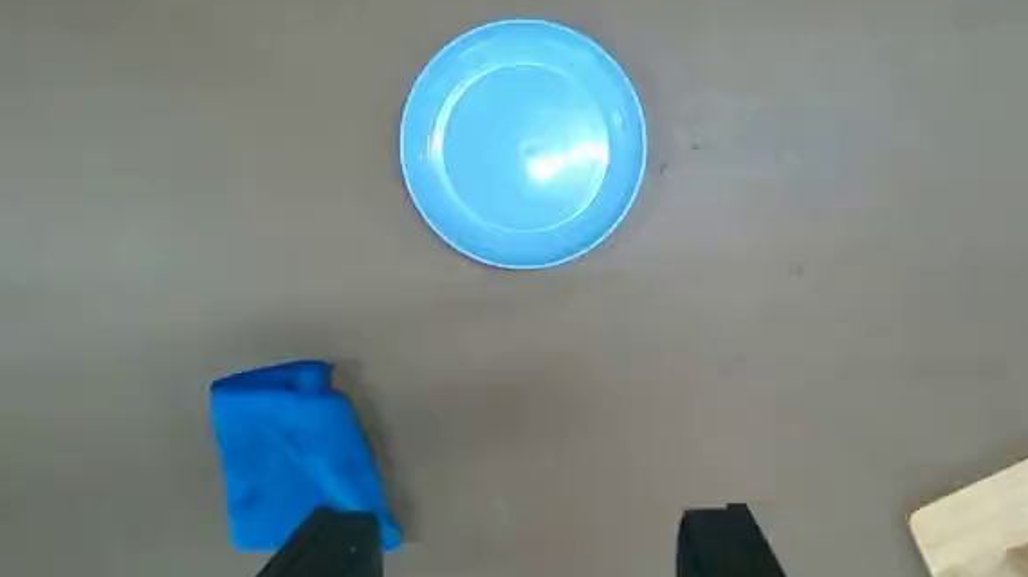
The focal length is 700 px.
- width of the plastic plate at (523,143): 19.8 centimetres
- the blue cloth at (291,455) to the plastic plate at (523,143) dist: 32.3 centimetres
